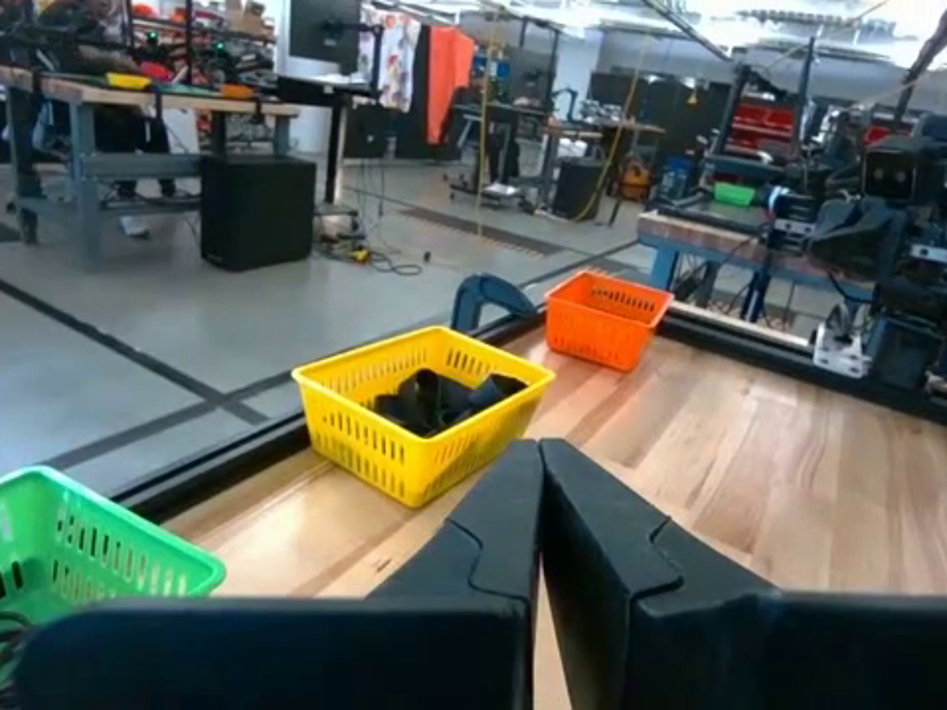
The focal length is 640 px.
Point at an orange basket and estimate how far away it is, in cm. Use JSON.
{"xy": [596, 331], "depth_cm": 63.2}
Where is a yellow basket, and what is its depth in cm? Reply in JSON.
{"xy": [412, 465], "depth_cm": 36.0}
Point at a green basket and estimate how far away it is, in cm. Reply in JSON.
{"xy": [26, 548], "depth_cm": 27.4}
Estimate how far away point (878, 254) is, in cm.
51.9
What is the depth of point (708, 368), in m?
0.69
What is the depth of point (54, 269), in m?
3.04
